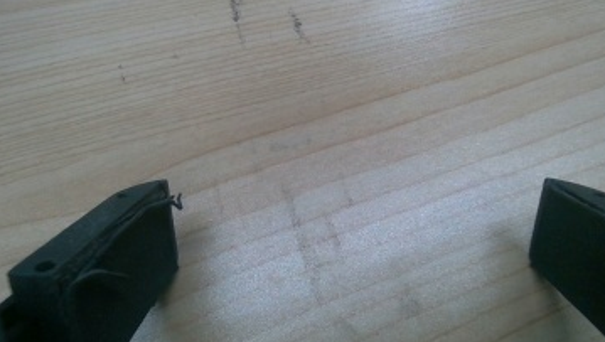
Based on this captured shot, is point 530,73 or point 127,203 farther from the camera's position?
point 530,73

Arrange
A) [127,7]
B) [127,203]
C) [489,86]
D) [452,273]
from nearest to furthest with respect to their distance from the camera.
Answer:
[127,203] → [452,273] → [489,86] → [127,7]

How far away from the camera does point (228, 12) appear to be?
13.8cm

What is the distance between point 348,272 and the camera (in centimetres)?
9.5

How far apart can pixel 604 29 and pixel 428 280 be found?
11.7cm

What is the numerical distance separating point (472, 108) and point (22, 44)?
0.16m

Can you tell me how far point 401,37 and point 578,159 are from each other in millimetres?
69

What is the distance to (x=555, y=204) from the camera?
0.252 feet

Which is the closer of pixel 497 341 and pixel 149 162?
pixel 497 341

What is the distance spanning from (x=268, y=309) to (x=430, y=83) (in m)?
0.09

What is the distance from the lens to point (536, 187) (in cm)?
10.4

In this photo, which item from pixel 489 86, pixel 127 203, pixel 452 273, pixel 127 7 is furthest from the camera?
pixel 127 7

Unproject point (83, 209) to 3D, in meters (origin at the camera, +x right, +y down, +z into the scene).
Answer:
(-0.062, 0.011, 0.106)

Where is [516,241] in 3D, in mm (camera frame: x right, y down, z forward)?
(58, 19, 97)

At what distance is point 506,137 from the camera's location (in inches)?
4.38

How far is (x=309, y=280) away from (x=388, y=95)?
0.06 metres

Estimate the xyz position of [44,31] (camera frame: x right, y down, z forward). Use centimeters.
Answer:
(-9.5, -5.1, 13.7)

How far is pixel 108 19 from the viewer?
0.454 feet

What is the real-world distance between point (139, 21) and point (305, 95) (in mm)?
71

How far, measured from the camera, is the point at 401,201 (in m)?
0.10

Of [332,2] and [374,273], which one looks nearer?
[374,273]

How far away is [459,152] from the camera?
0.359ft

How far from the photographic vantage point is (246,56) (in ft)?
0.42
